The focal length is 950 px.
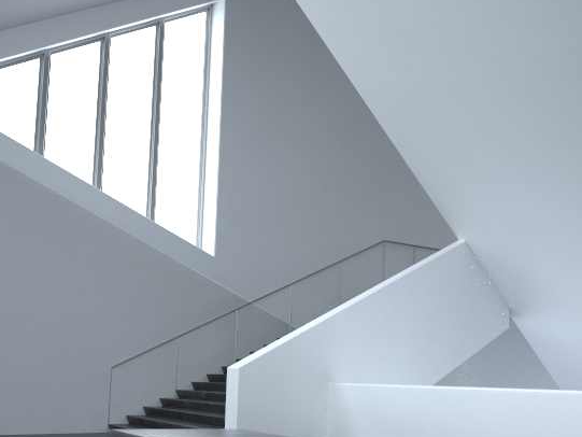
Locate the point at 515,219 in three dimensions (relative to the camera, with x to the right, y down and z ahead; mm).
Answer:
(3515, 6, 14735)

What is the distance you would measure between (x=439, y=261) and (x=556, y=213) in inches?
135

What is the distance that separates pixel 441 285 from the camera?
16.6m

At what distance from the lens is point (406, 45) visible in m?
13.0

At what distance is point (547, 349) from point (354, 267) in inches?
242

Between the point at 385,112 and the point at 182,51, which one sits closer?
the point at 385,112

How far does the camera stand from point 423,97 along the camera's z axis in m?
13.9

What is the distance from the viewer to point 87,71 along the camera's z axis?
20.1 metres

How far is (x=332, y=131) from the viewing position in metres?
23.5

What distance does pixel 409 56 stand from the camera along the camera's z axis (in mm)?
13166

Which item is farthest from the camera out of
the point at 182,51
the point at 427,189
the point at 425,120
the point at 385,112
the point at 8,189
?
the point at 182,51

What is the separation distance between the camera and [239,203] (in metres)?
21.4

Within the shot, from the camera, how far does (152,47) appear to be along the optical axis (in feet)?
69.3

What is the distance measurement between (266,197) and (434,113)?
8.41 m

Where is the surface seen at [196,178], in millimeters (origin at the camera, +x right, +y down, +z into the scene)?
(-2097, -893, 21489)

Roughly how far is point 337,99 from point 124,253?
7184 mm

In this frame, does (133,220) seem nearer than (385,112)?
No

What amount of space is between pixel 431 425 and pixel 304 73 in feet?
43.4

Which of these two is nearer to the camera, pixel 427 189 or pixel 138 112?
pixel 427 189

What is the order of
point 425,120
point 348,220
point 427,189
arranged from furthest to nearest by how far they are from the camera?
point 348,220 > point 427,189 > point 425,120

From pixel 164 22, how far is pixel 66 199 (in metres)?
4.91

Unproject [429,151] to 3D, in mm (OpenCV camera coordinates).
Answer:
(2228, -1078, 15238)

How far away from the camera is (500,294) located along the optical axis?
59.3ft
